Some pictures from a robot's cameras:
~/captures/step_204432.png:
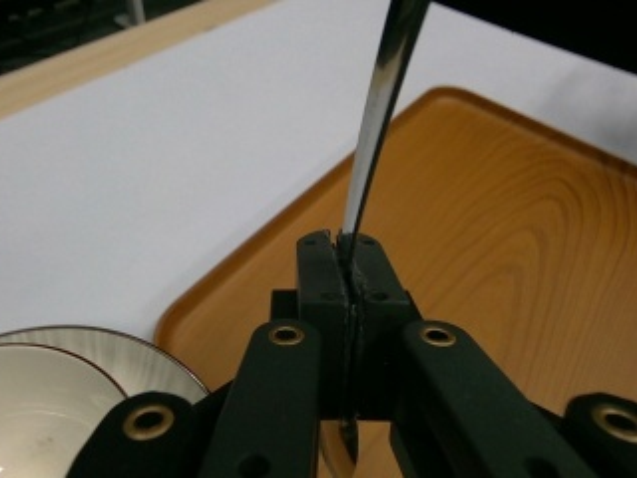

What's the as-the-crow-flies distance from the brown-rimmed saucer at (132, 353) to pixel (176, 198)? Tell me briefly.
Estimated: 138 mm.
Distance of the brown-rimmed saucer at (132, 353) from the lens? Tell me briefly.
Maybe 204 mm.
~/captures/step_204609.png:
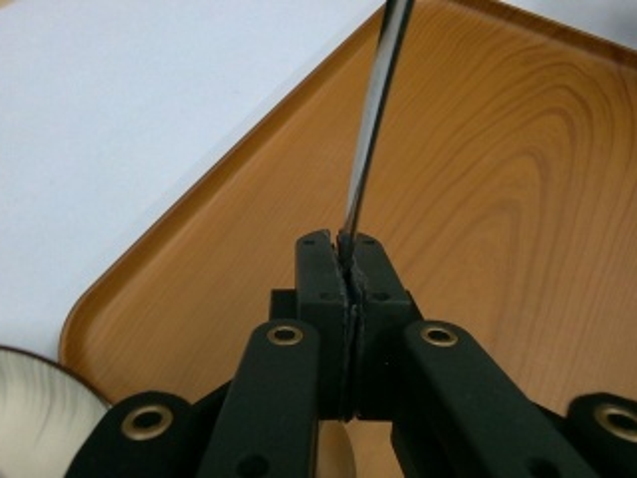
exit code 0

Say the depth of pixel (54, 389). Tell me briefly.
157 mm, roughly.
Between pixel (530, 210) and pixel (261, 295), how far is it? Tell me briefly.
Approximately 157 mm.
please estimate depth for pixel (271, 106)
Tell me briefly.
About 282 mm from the camera.
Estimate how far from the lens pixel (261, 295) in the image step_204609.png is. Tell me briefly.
208 mm, roughly.
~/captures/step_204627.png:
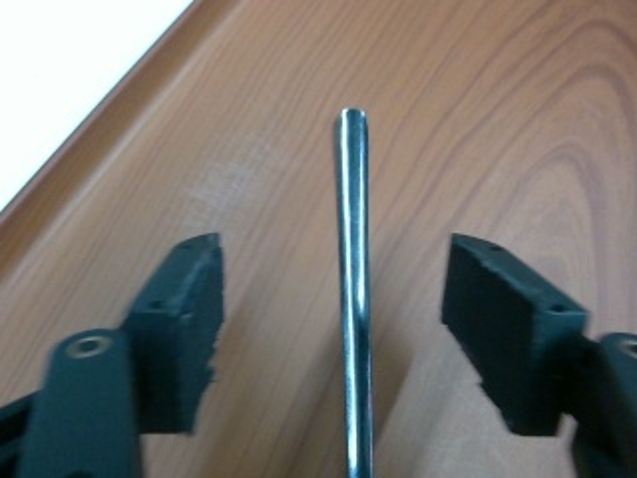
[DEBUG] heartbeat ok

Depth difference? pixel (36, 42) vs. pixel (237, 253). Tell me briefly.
27 mm more distance.
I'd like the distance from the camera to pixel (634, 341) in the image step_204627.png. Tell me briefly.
Roughly 68 mm.
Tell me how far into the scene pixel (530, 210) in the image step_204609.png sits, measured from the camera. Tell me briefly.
Around 246 mm.
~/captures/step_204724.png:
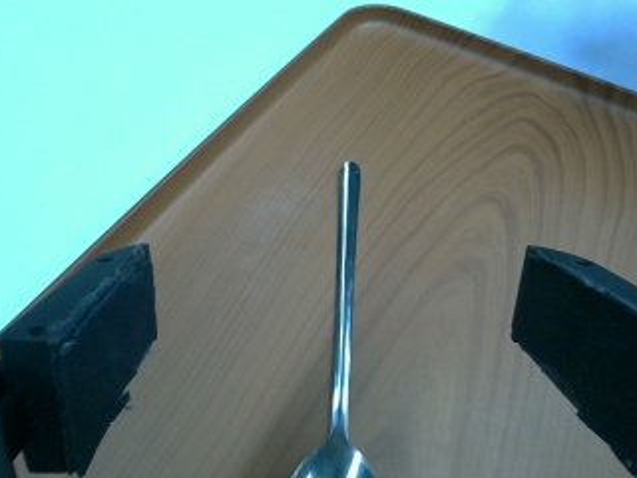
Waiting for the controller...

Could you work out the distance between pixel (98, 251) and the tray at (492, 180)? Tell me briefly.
204 mm
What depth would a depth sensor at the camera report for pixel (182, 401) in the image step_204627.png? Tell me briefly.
Maybe 68 mm.
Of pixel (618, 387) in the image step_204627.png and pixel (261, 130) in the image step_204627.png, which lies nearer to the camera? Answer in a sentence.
It's pixel (618, 387) in the image step_204627.png.
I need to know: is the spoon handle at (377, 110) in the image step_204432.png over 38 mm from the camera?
yes
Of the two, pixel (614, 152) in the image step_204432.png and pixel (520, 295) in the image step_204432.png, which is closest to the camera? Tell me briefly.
Pixel (520, 295) in the image step_204432.png, it seems.
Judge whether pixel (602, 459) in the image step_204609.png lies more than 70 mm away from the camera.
no
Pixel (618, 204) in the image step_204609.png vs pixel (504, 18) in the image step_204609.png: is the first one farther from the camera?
no
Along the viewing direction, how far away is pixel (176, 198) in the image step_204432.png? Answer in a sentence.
Pixel (176, 198) in the image step_204432.png sits about 311 mm away.
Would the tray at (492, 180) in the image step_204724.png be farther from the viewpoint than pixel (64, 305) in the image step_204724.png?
yes
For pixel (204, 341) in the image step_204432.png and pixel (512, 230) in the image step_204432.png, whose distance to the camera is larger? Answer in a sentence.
Pixel (512, 230) in the image step_204432.png is further.
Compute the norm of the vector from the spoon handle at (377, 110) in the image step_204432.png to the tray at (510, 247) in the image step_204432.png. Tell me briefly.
About 274 mm.
